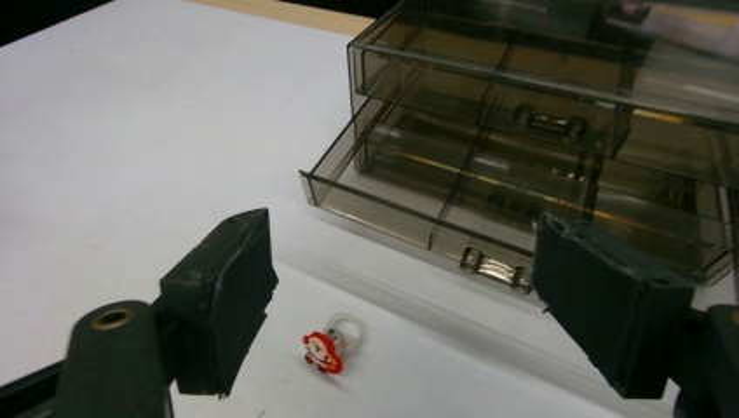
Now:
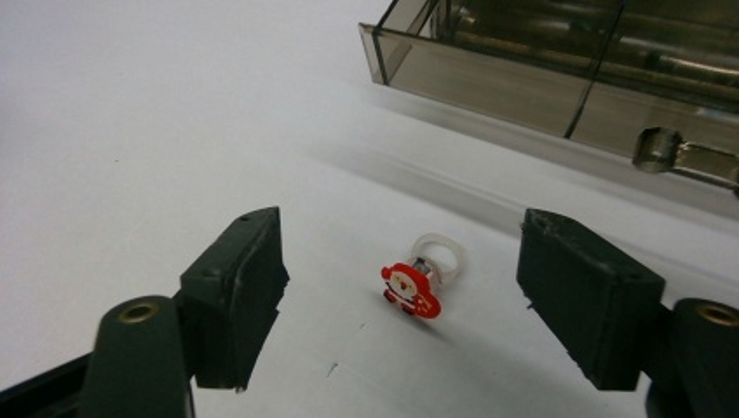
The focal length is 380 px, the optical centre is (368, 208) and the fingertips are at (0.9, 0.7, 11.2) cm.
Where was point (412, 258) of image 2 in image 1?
[326, 329]
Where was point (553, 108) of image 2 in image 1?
[418, 231]
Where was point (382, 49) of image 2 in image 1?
[313, 186]
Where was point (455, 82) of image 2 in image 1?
[362, 211]
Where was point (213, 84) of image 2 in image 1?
[187, 190]
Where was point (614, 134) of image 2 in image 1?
[453, 249]
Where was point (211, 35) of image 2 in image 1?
[190, 152]
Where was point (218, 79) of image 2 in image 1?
[192, 187]
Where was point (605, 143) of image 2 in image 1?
[450, 254]
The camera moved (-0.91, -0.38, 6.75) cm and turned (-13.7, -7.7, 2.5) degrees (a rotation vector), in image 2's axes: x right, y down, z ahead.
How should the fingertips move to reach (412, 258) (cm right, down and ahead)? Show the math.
In image 1: (326, 329)
Lens distortion: small
Corrected for the turn = (326, 329) rotated by (13.7, 7.7, -2.5) degrees = (381, 234)
Parallax in x = 381 − 412 = -31 px
Pixels from centre = 381 − 368 = 13 px
Depth = (focal length × move right − pixels from centre × move ahead) ÷ parallax = (380 × (-0.91) − 13 × 6.75) ÷ (-31) = (-345.8 − 87.75) ÷ (-31) = -433.55 ÷ (-31) = 14.0 cm
Right of the camera = (x − centre x) × depth ÷ focal length = (412 − 368) × 14.0 ÷ 380 = 1.6 cm
Down from the camera = (y − centre y) × depth ÷ focal length = (258 − 208) × 14.0 ÷ 380 = 1.8 cm
Offset = (right, down, depth) − fingertips = (1.6, 1.8, 14.0) − (0.9, 0.7, 11.2) = (0.7, 1.1, 2.8) cm
Between the fingers? no
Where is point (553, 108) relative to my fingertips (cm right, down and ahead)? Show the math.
In image 1: (418, 231)
Lens distortion: small
Corrected for the turn = (418, 231) rotated by (13.7, 7.7, -2.5) degrees = (472, 135)
Parallax in x = 472 − 553 = -81 px
Pixels from centre = 472 − 368 = 104 px
Depth = (focal length × move right − pixels from centre × move ahead) ÷ parallax = (380 × (-0.91) − 104 × 6.75) ÷ (-81) = (-345.8 − 702) ÷ (-81) = -1047.8 ÷ (-81) = 12.9 cm
Right of the camera = (x − centre x) × depth ÷ focal length = (553 − 368) × 12.9 ÷ 380 = 6.3 cm
Down from the camera = (y − centre y) × depth ÷ focal length = (108 − 208) × 12.9 ÷ 380 = -3.4 cm
Offset = (right, down, depth) − fingertips = (6.3, -3.4, 12.9) − (0.9, 0.7, 11.2) = (5.4, -4.1, 1.7) cm
Between the fingers? no
